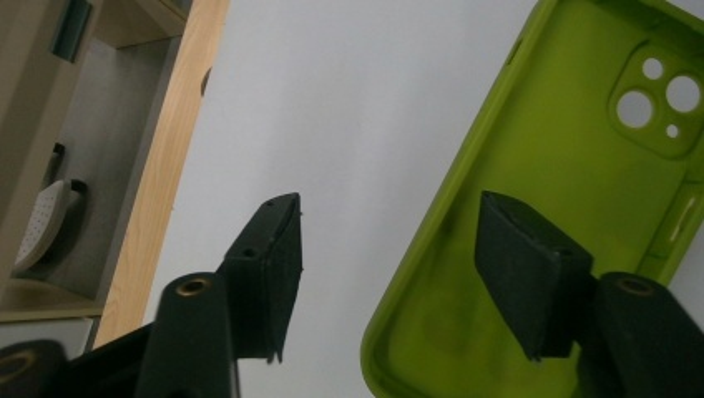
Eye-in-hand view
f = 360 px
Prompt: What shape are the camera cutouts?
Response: Round

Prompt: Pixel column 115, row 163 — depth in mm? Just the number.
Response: 1514

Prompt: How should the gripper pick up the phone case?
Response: Pinch one of its raised side walls gently so the case doesn't bend much.

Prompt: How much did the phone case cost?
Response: Can't tell from the photo

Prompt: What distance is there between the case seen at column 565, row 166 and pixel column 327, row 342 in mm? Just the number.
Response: 188

